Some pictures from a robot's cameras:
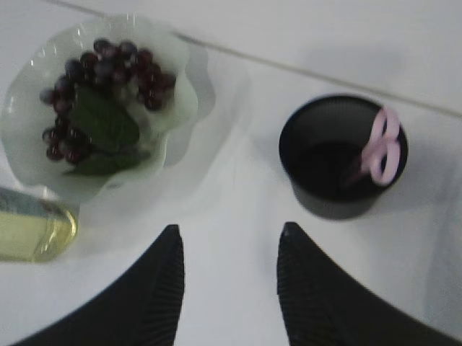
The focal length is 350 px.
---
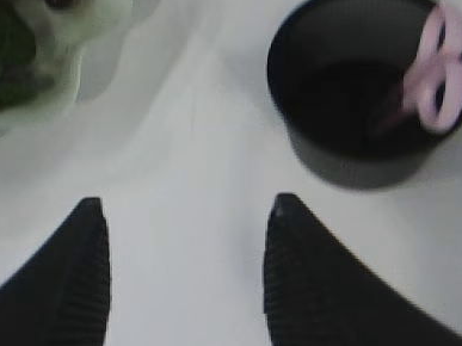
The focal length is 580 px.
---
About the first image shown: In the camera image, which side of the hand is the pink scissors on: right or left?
Right.
